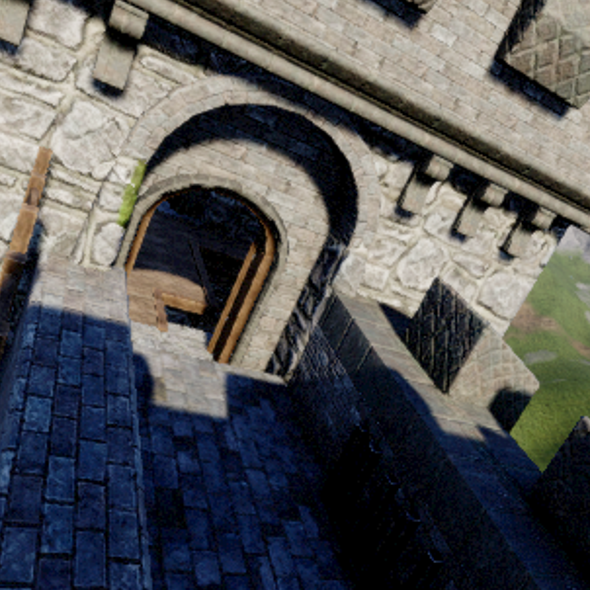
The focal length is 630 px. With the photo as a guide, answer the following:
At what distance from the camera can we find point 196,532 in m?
5.99

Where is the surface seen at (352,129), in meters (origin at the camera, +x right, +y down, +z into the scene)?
(0.77, -2.06, 7.96)

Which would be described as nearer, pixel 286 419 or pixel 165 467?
pixel 165 467

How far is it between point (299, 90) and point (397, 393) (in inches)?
148

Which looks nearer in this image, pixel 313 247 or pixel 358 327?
pixel 358 327

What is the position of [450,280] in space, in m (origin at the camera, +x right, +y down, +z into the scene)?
(2.43, -0.21, 9.45)

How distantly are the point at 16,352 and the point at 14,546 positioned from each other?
2586mm

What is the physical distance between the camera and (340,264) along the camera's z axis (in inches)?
346

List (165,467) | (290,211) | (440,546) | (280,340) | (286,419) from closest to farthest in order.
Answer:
(440,546) → (165,467) → (286,419) → (290,211) → (280,340)

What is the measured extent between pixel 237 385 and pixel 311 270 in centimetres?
210

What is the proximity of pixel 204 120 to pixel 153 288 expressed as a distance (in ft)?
13.9

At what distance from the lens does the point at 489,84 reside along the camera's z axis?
303 inches

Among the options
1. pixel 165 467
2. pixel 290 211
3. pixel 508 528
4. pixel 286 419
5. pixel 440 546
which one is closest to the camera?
pixel 508 528

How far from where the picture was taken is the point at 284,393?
361 inches

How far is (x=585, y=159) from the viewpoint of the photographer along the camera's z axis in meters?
8.50

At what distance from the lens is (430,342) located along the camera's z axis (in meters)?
7.48

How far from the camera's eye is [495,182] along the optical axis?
8.43 m

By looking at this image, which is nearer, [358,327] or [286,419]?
[358,327]

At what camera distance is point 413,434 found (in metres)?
6.28

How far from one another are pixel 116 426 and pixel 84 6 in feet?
14.2

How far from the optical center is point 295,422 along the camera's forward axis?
856 centimetres

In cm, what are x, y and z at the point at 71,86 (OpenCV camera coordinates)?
(-232, -219, 714)

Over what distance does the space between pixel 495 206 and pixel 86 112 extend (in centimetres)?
532
